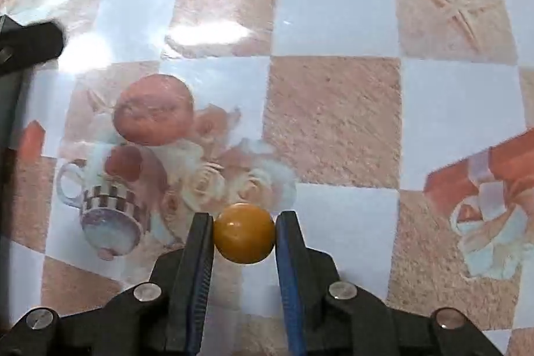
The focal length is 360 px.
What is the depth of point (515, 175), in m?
0.129
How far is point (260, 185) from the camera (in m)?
0.165
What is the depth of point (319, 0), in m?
0.182
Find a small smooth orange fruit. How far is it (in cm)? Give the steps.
Position in the image: (243, 229)
Edge pixels: (244, 203), (244, 264)
Size in the image = 264 - 203 = 61 px
Real size ≈ 2.2 cm
Distance from the camera = focal length · real size / size in the image = 360 · 2.2 / 61 = 13.0 cm
